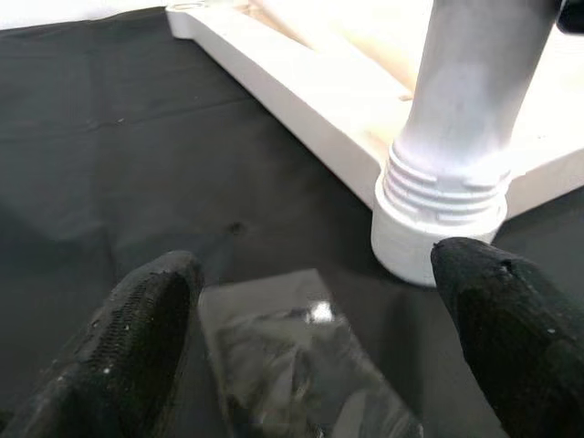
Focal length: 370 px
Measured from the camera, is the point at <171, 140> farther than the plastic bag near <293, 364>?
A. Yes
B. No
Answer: A
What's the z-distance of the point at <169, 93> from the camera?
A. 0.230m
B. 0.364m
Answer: B
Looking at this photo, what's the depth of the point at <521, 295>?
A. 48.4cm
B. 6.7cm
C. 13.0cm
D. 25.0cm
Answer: B
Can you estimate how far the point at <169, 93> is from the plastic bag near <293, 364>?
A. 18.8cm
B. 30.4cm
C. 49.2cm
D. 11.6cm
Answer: B
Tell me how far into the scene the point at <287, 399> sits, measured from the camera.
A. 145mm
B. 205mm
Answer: A
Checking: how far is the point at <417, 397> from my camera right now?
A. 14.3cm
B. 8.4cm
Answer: A
